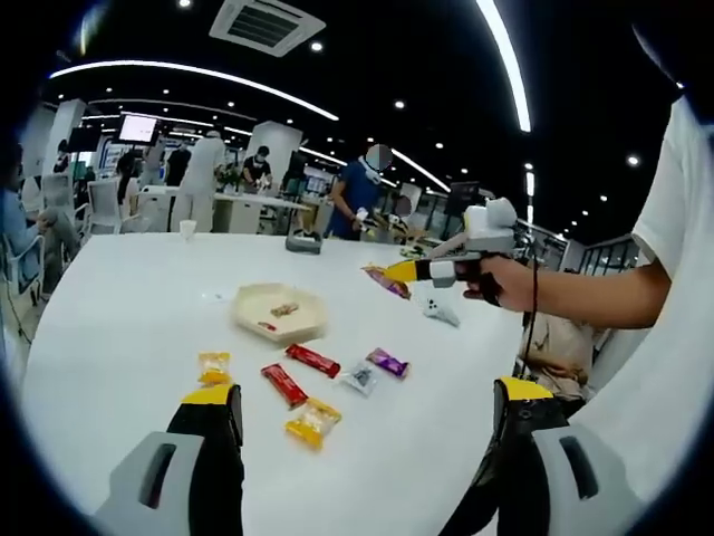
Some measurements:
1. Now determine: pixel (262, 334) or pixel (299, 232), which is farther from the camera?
pixel (299, 232)
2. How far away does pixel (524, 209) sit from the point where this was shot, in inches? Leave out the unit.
202.1
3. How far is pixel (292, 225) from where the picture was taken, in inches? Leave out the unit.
153.5
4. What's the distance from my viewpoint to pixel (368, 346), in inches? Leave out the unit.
19.1
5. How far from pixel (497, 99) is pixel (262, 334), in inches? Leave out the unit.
133.7
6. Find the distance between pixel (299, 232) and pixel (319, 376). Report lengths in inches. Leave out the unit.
30.4
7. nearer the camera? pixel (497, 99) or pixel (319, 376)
pixel (319, 376)
